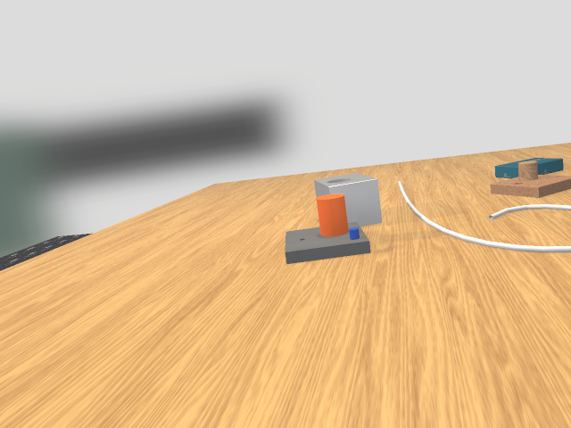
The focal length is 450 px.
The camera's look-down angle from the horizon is 11°.
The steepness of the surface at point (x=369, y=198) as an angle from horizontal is 90°.
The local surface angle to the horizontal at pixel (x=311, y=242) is 0°.
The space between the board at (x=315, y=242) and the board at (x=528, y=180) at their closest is 21.8 centimetres.
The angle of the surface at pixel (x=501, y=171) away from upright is 1°.
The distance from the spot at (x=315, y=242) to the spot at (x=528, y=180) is 32.3 centimetres.
